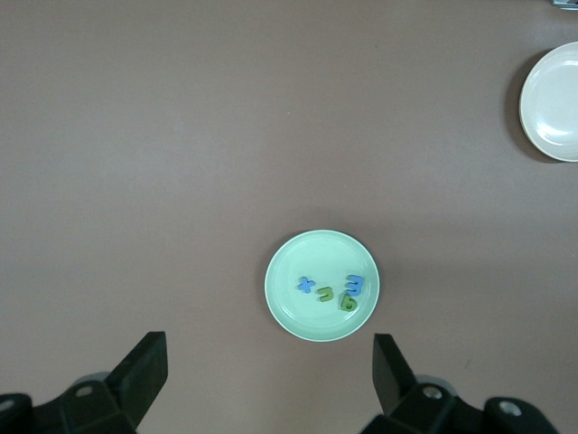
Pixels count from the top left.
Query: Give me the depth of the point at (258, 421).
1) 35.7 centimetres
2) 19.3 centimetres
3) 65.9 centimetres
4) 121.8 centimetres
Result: 3) 65.9 centimetres
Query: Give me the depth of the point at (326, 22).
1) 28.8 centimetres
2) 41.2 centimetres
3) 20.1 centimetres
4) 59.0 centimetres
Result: 4) 59.0 centimetres
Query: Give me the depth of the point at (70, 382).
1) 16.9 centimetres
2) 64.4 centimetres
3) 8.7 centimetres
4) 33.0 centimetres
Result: 2) 64.4 centimetres
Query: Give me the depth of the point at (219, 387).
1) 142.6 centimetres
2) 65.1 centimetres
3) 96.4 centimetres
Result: 2) 65.1 centimetres
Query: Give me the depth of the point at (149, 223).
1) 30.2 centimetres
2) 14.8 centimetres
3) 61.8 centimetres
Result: 3) 61.8 centimetres
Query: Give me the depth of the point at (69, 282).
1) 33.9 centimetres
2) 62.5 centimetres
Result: 2) 62.5 centimetres
